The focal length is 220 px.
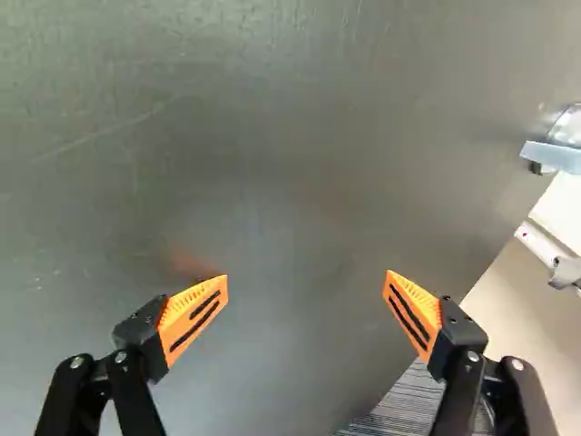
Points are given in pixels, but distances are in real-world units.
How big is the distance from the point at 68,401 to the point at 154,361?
33 millimetres

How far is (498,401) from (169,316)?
0.174m

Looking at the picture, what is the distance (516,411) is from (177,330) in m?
0.164

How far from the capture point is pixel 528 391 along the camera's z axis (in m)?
0.086

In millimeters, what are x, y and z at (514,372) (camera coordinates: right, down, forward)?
(97, 66, 94)

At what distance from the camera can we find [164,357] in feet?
0.374

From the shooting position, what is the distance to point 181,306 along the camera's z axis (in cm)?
13.1

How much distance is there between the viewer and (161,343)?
0.112m

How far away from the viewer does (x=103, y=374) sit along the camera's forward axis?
96mm

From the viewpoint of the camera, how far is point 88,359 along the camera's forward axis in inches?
3.93

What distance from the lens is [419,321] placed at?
132mm

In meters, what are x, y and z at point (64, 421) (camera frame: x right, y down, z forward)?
(-0.085, 0.071, 0.074)

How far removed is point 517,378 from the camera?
9.1cm

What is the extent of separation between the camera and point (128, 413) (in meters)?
0.076

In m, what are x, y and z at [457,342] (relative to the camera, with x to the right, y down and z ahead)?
(0.080, 0.058, 0.108)
